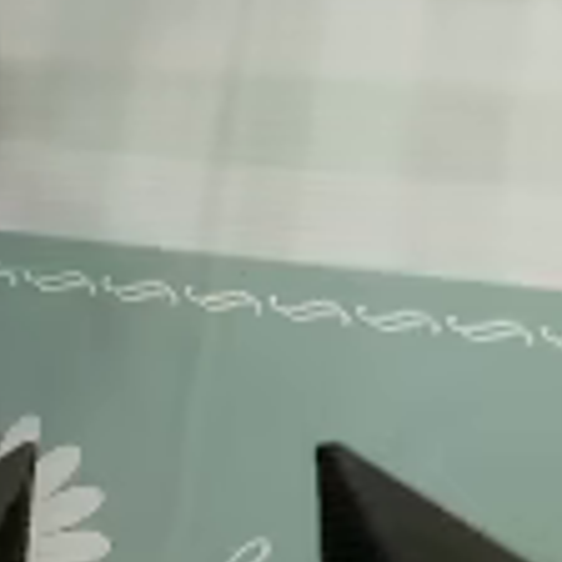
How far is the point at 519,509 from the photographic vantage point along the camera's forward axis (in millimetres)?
445

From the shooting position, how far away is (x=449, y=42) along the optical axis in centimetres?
48.4

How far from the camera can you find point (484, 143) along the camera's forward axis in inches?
18.74

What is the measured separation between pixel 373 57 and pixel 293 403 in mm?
149

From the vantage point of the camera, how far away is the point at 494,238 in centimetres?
46.9

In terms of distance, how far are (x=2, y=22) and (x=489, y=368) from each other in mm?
260

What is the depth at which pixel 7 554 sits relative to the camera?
0.17 meters

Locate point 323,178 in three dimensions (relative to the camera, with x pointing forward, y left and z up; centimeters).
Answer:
(48.0, -1.7, 4.3)

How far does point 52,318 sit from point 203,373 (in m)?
0.07

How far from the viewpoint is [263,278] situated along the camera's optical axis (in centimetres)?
47.3

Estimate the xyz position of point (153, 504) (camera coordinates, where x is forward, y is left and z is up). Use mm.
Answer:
(459, 51, -89)

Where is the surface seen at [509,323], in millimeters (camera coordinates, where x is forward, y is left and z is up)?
(461, -89, -17)

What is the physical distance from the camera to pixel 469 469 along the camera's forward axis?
0.45 m

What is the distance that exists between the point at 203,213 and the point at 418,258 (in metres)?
0.09

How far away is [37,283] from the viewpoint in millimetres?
483

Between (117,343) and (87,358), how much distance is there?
0.047 feet

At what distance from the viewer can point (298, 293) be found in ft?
1.54

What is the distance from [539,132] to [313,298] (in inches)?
4.43
